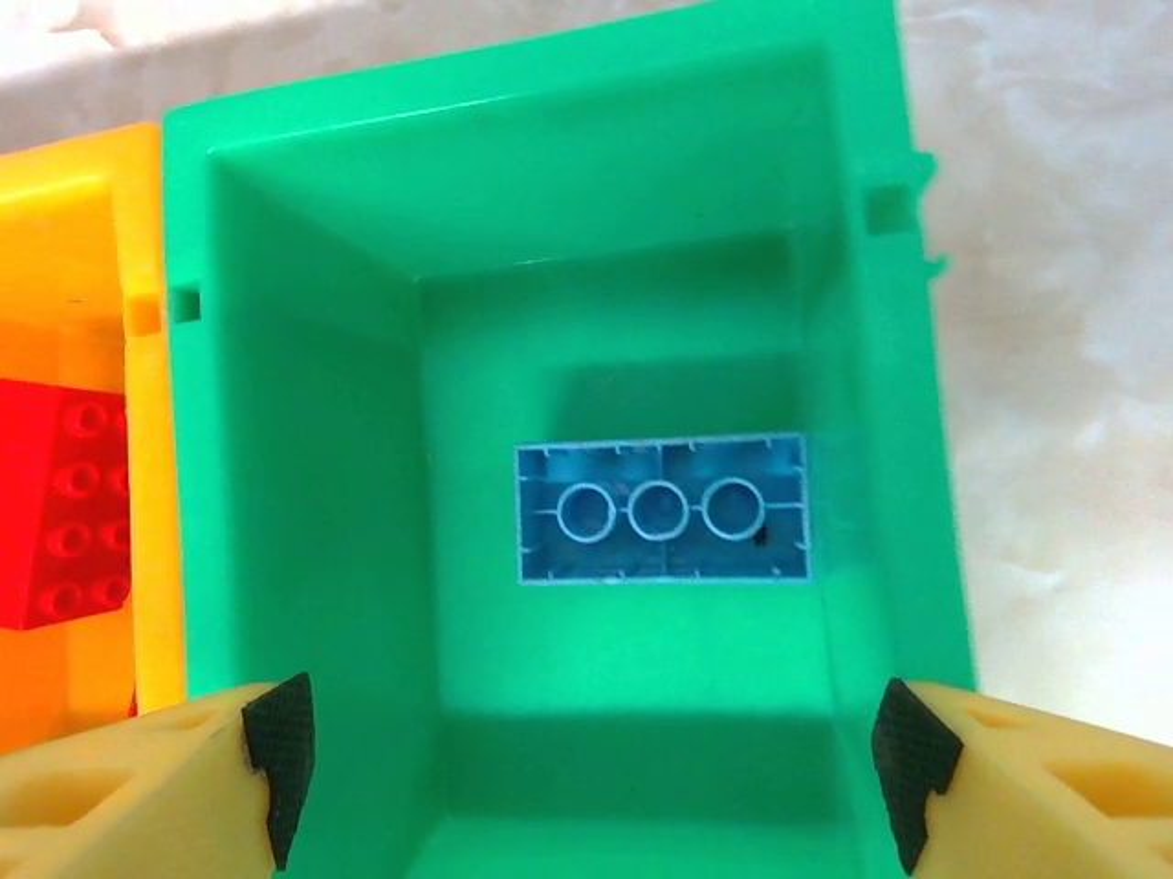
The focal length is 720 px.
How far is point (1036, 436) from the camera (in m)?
0.163
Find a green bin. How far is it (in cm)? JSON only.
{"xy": [629, 229], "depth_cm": 17.1}
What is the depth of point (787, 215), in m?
0.163
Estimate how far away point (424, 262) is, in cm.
18.1
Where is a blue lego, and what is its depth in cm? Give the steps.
Position in the image: (702, 508)
Endpoints: (517, 510), (807, 507)
Size in pixels = sqrt((807 - 517)^2 + (510 - 507)^2) = 290 px
Real size ≈ 6.3 cm
Depth = focal length * real size / size in pixels = 720 * 6.3 / 290 = 15.6 cm
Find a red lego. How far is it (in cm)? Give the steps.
Position in the image: (63, 438)
Endpoints: (65, 389), (65, 619)
Size in pixels = 619 - 389 = 230 px
Real size ≈ 6.2 cm
Depth = focal length * real size / size in pixels = 720 * 6.2 / 230 = 19.4 cm
